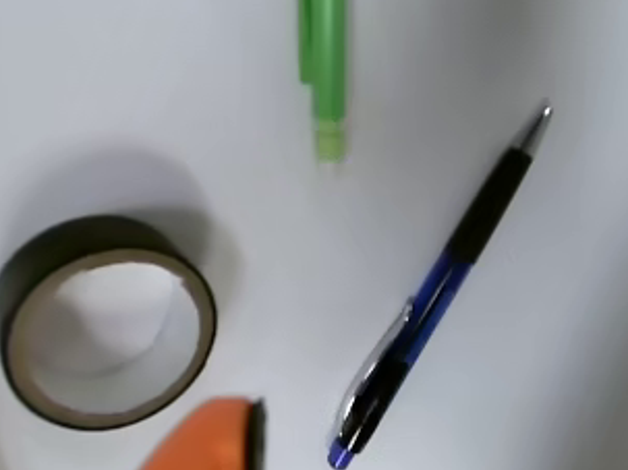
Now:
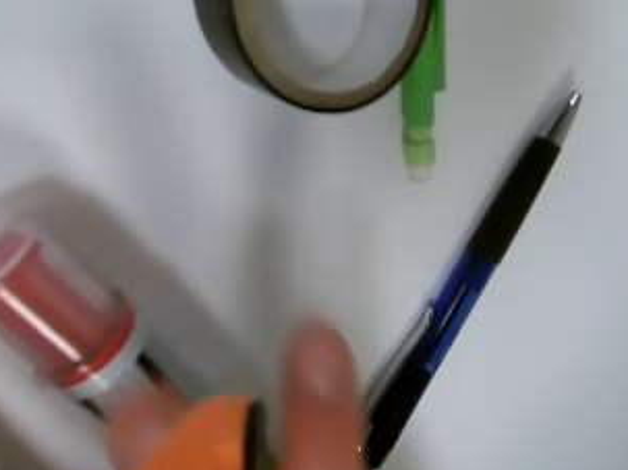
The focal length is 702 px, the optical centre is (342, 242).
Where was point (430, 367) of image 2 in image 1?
[408, 359]
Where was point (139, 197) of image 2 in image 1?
[146, 189]
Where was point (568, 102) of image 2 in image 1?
[542, 113]
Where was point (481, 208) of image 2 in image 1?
[460, 213]
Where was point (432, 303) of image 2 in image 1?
[411, 299]
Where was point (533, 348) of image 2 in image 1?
[504, 348]
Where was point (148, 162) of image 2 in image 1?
[155, 157]
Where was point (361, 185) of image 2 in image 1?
[349, 187]
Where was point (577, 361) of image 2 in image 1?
[545, 362]
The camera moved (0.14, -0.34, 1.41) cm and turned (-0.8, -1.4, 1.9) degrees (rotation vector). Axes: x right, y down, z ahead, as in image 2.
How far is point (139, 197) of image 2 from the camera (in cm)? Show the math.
Match in image 1: (146, 189)
Lens distortion: small
With the camera's turn undone = (146, 189) rotated by (0.8, 1.4, -1.9) degrees = (162, 186)
Disparity in x = 162 - 139 = 23 px
Pixels from centre = 162 - 342 = -180 px
Depth = (focal length * move right - pixels from centre * move ahead) / disparity = (702 * 0.14 - (-180) * 1.41) / 23 = (98.28 - (-253.8)) / 23 = 352.08 / 23 = 15.3 cm
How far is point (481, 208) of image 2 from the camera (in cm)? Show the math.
Match in image 1: (460, 213)
Lens distortion: small
With the camera's turn undone = (460, 213) rotated by (0.8, 1.4, -1.9) degrees = (477, 199)
Disparity in y = 199 - 208 = -9 px, too small to triangulate
Depth by eye ≈ 20.5 cm
